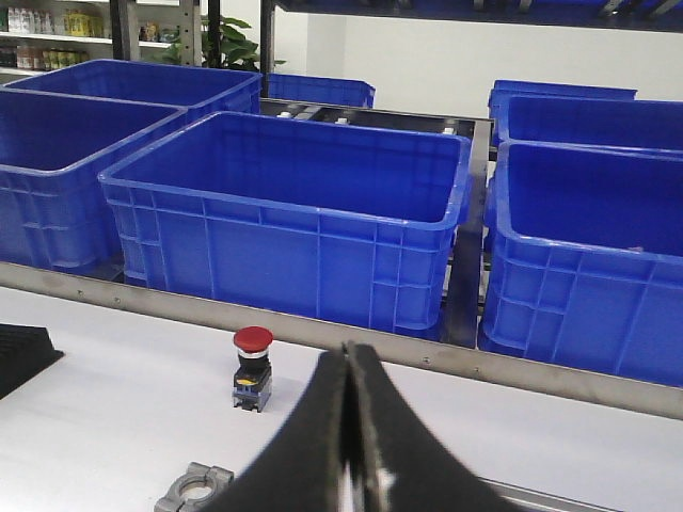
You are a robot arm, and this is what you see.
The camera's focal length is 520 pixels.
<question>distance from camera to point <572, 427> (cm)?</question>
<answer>52.9</answer>
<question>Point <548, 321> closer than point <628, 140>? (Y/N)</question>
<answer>Y.</answer>
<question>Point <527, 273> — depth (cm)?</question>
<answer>53.8</answer>
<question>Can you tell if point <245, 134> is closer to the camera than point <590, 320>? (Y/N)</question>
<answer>N.</answer>
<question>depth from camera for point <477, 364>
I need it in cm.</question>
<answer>59.3</answer>
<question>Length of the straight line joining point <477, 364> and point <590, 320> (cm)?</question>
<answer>12.7</answer>
